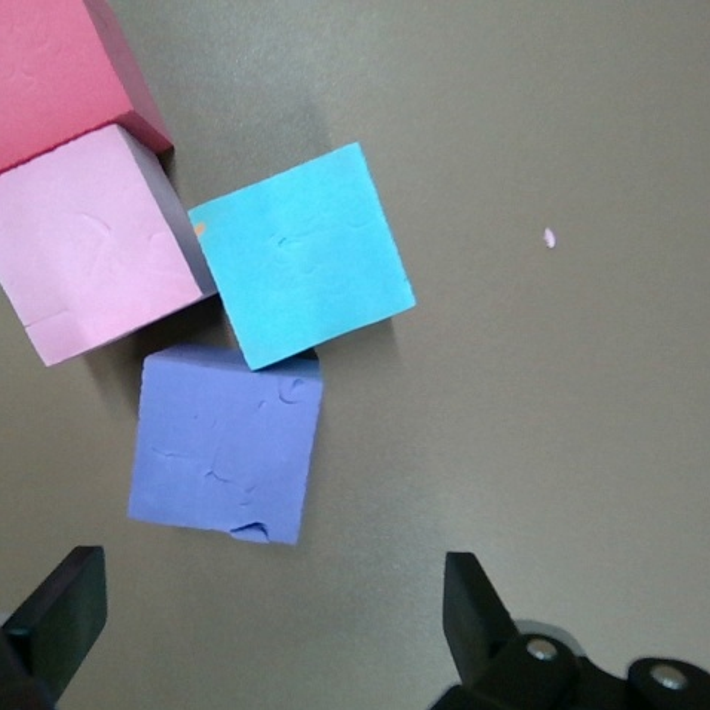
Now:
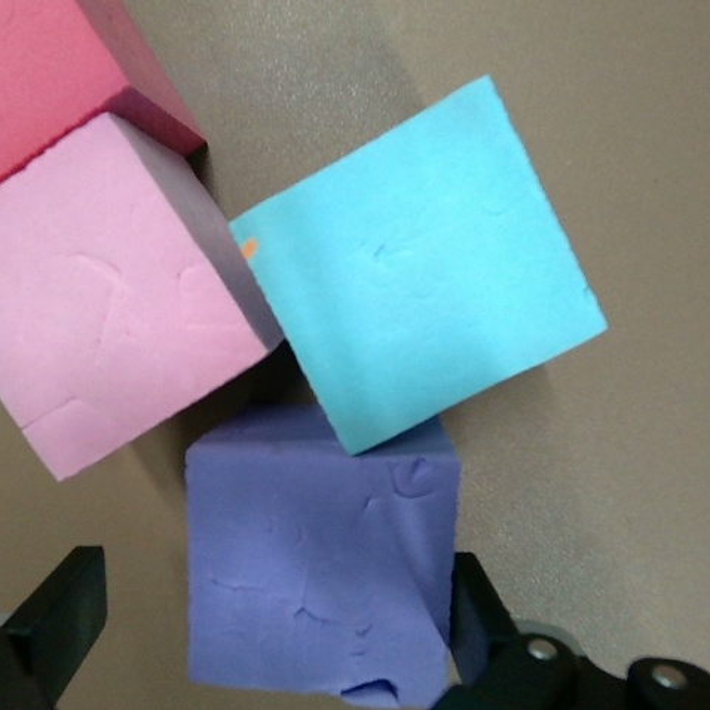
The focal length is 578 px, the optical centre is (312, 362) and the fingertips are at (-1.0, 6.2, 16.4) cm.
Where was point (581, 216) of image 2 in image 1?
[428, 239]
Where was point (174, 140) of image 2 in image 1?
[151, 142]
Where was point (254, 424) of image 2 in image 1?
[191, 351]
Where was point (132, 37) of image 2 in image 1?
[131, 65]
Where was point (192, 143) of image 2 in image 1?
[163, 145]
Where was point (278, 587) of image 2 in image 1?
[196, 456]
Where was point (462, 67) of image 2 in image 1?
[360, 125]
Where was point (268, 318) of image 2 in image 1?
[207, 275]
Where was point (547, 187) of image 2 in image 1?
[388, 215]
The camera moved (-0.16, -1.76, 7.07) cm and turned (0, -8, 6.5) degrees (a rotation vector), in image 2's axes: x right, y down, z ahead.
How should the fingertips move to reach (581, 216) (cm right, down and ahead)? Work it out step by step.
Same point in image 1: (428, 239)
Lens distortion: small
Corrected for the turn = (428, 239) rotated by (0, 8, -6.5) degrees = (499, 217)
Parallax in x = 499 − 581 = -82 px
Pixels from centre = 499 − 312 = 187 px
Depth = (focal length × move right − pixels from centre × move ahead) ÷ parallax = (578 × (-0.16) − 187 × 7.07) ÷ (-82) = (-92.48 − 1322.09) ÷ (-82) = -1414.57 ÷ (-82) = 17.3 cm
Right of the camera = (x − centre x) × depth ÷ focal length = (581 − 312) × 17.3 ÷ 578 = 8.1 cm
Down from the camera = (y − centre y) × depth ÷ focal length = (216 − 362) × 17.3 ÷ 578 = -4.4 cm
Offset = (right, down, depth) − fingertips = (8.1, -4.4, 17.3) − (-1.0, 6.2, 16.4) = (9.1, -10.6, 0.9) cm
Would the fingertips close on that exact spot? no
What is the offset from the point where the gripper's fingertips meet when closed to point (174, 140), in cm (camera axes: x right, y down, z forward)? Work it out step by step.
Same point in image 1: (151, 142)
Lens distortion: small
Corrected for the turn = (151, 142) rotated by (0, 8, -6.5) degrees = (212, 163)
Parallax in x = 212 − 174 = 38 px
Pixels from centre = 212 − 312 = -100 px
Depth = (focal length × move right − pixels from centre × move ahead) ÷ parallax = (578 × (-0.16) − (-100) × 7.07) ÷ 38 = (-92.48 − (-707)) ÷ 38 = 614.52 ÷ 38 = 16.2 cm
Right of the camera = (x − centre x) × depth ÷ focal length = (174 − 312) × 16.2 ÷ 578 = -3.9 cm
Down from the camera = (y − centre y) × depth ÷ focal length = (140 − 362) × 16.2 ÷ 578 = -6.2 cm
Offset = (right, down, depth) − fingertips = (-3.9, -6.2, 16.2) − (-1.0, 6.2, 16.4) = (-2.9, -12.4, -0.2) cm
Would the fingertips close on that exact spot? no
